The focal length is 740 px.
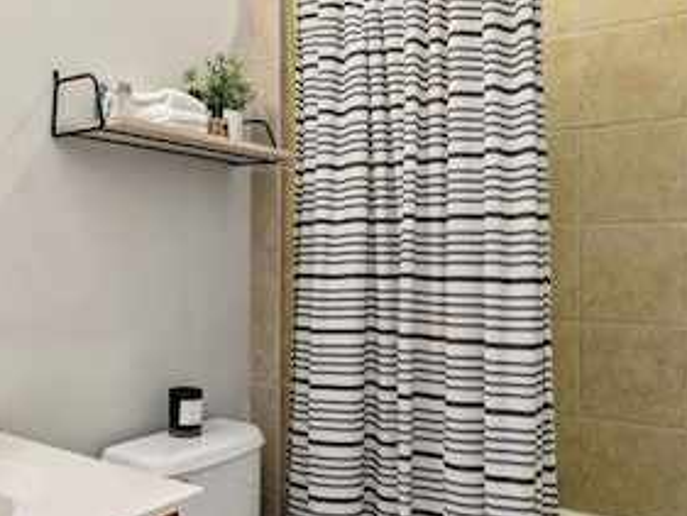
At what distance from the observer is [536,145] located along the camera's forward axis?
5.50ft

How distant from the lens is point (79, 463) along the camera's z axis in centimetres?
120

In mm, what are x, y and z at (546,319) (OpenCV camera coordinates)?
(425, 131, 1691)

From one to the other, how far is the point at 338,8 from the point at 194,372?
1033mm

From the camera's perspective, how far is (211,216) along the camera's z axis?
2002mm

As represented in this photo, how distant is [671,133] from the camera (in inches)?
90.0

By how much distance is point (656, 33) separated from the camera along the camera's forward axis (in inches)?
90.8

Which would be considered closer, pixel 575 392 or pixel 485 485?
pixel 485 485

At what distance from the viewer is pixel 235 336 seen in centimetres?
211

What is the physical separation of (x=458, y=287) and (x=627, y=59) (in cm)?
107

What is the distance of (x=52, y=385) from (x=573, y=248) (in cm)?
162

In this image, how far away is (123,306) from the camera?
172 centimetres

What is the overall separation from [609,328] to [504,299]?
0.83 m

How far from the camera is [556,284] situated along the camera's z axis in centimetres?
243

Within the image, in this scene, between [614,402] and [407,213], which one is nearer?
[407,213]

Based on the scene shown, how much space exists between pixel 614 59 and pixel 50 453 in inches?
77.1

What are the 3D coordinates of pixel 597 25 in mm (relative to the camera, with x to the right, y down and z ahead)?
(751, -707, 2379)

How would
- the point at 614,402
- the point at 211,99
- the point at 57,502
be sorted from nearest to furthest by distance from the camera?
the point at 57,502, the point at 211,99, the point at 614,402

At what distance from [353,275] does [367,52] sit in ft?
1.85

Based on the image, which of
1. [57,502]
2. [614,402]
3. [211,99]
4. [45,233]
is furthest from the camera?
[614,402]

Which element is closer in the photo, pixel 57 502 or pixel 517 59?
pixel 57 502

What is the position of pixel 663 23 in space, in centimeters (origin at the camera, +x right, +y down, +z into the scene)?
(90, -68, 230)

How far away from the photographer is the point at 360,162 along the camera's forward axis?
1.88m
